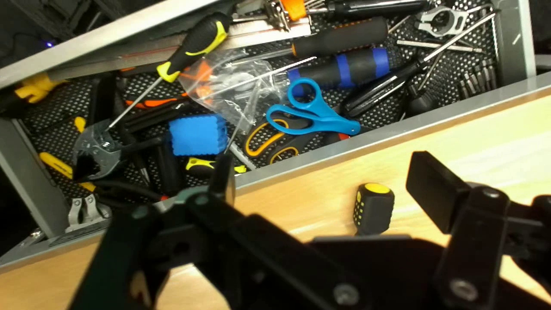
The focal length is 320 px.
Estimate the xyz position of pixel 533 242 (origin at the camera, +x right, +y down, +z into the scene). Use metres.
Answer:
(0.082, 0.028, 0.102)

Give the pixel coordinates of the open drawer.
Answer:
[512, 51]

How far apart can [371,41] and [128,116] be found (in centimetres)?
33.2

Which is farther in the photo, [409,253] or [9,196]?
[9,196]

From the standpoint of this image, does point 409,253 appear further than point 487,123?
No

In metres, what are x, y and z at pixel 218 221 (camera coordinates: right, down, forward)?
(-0.018, 0.020, 0.096)

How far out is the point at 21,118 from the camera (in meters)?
0.436

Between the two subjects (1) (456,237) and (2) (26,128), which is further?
(2) (26,128)

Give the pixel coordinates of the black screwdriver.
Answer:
(374, 209)

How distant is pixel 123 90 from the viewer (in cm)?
42.0

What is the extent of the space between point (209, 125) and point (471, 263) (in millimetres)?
355

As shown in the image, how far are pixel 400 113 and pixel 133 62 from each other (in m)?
0.377

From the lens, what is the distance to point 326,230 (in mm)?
370

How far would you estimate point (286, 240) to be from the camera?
83 millimetres

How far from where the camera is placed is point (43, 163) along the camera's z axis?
0.450 metres

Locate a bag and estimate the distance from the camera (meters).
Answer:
[234, 99], 0.419 meters

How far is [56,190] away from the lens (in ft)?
1.508

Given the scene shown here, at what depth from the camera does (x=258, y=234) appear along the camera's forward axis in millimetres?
86

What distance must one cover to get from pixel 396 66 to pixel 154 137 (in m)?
0.353

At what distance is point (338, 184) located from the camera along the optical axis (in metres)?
0.362
